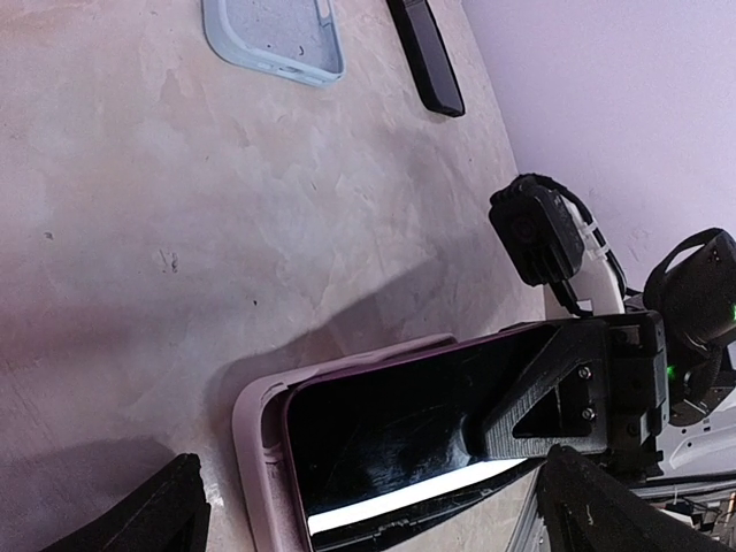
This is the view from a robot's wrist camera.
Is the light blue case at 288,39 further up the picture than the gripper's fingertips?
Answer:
Yes.
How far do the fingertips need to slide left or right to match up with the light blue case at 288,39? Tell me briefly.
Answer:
0.037 metres to the left or so.
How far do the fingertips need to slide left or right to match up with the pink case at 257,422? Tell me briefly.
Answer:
0.033 metres to the left or so.
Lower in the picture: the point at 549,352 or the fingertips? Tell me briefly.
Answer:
The fingertips are lower in the picture.
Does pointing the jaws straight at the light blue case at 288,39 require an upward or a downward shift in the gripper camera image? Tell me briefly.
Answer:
In the picture, up.
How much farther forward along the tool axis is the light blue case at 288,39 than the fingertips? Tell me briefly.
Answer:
0.126 metres.
